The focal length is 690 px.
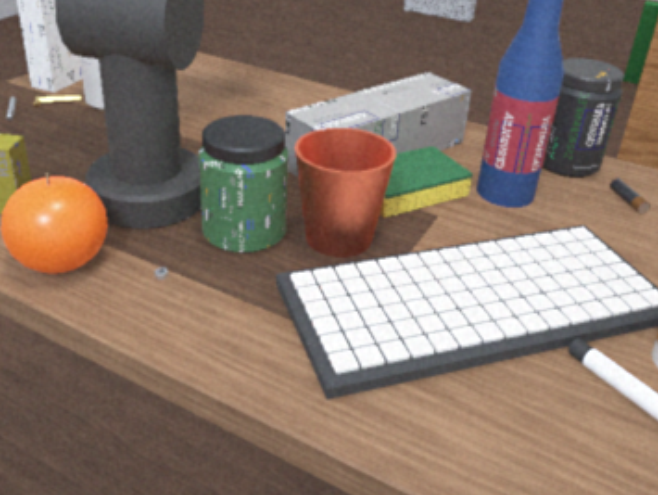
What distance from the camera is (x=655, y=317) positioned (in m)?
0.548

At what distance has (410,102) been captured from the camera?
2.427ft

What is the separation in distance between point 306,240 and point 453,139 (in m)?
0.267

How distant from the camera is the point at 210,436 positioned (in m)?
1.312

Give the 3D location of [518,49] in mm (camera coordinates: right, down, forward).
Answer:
(174, -182, 626)

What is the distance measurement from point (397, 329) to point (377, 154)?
0.174 metres

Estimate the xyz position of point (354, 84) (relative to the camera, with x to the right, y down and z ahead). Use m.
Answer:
(0.108, -0.671, 2.813)

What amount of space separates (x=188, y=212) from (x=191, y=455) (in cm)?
76.1

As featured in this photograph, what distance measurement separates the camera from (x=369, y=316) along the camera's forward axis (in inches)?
20.61

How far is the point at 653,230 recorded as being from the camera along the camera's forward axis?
2.229ft

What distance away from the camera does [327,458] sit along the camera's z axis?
0.446 metres

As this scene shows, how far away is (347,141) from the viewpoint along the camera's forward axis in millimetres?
623

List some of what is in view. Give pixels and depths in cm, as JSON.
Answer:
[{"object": "jar", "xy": [582, 117], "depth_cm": 71.5}, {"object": "cup", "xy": [340, 193], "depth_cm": 56.4}, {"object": "keyboard", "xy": [464, 306], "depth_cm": 54.0}]

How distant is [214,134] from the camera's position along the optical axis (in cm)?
56.9
